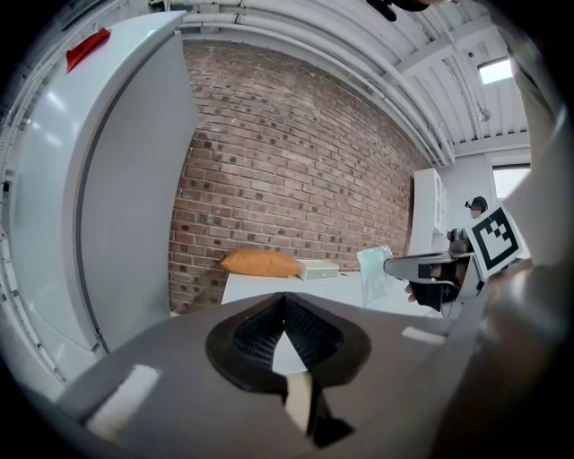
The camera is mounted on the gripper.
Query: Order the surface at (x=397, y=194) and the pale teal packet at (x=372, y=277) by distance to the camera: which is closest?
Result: the pale teal packet at (x=372, y=277)
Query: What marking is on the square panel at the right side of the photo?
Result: It has a black-and-white blocky pattern, like a fiducial marker.
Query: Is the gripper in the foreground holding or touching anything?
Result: A flat piece, white at one end and pale tan at the other, appears between the black jaws in the foreground.
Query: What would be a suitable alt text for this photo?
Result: Fisheye view from a gripper-mounted camera in a room with a brick wall, a white table with a few items on it, and exposed ceiling pipes.
